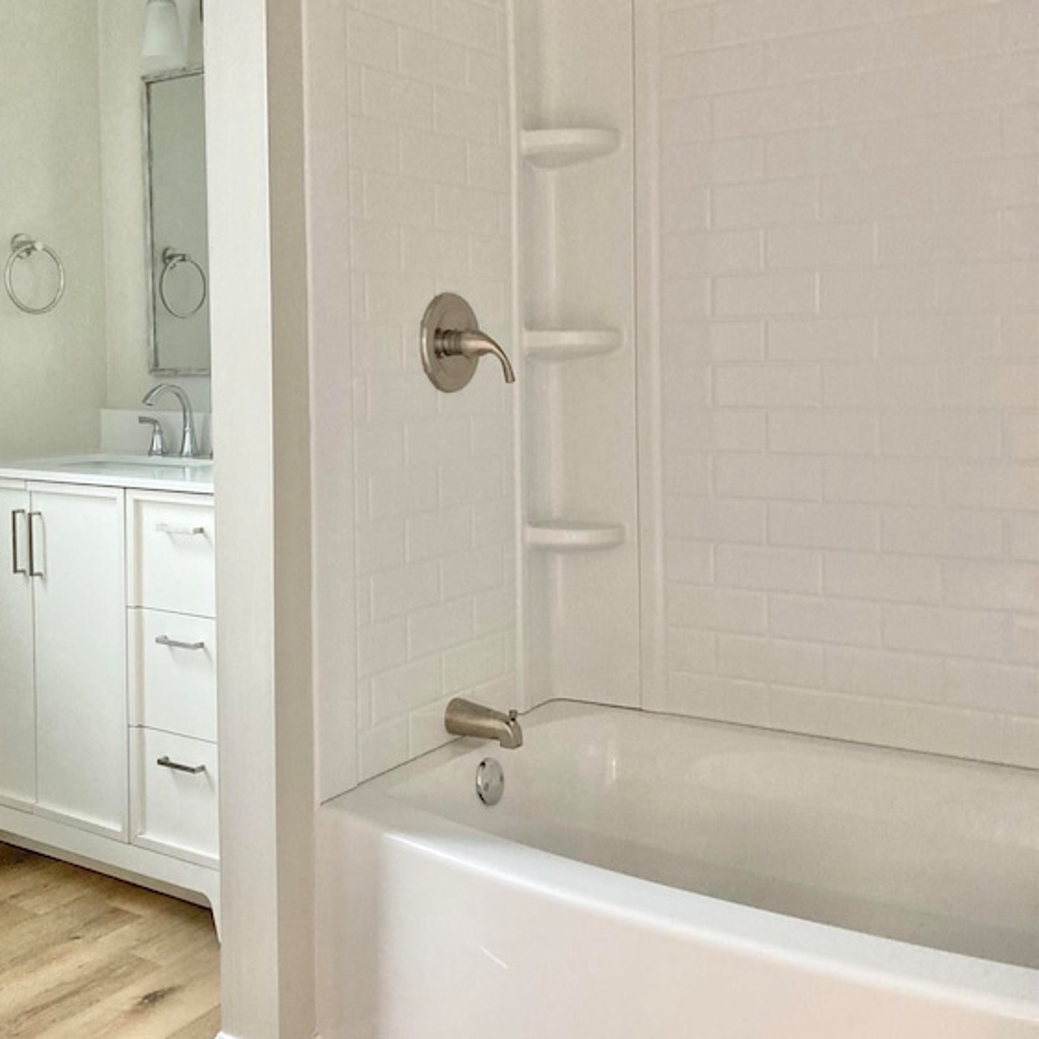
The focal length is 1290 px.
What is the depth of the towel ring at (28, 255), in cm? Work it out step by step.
Opposite edges: (31, 236), (31, 317)
Physical size ≈ 21.8 cm
Size in the image = 317 - 236 = 81 px
Depth = focal length × physical size / size in the image = 1290 × 21.8 / 81 = 347.2 cm
